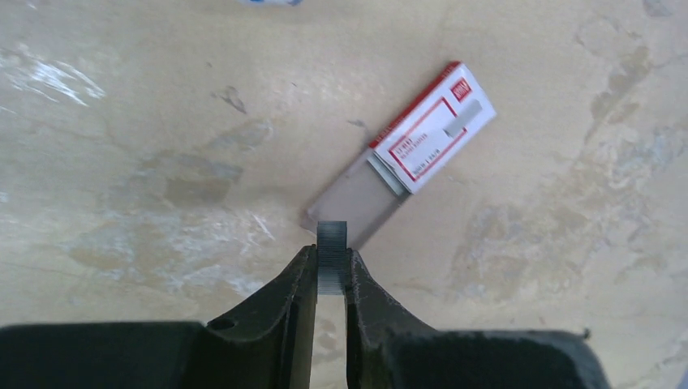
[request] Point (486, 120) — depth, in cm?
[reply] 20.3
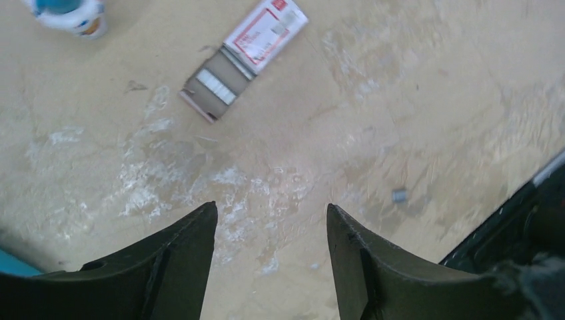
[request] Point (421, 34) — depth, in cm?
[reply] 29.9
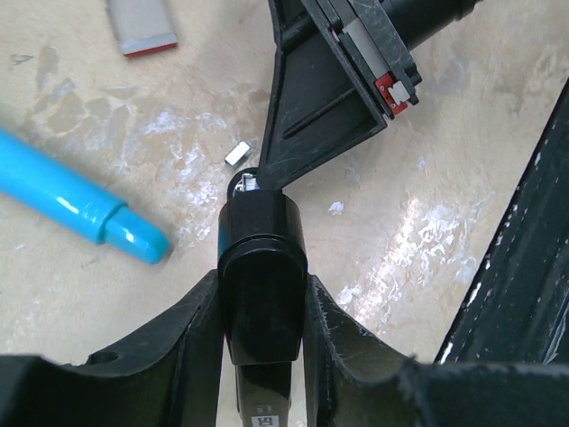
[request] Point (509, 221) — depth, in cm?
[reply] 27.4
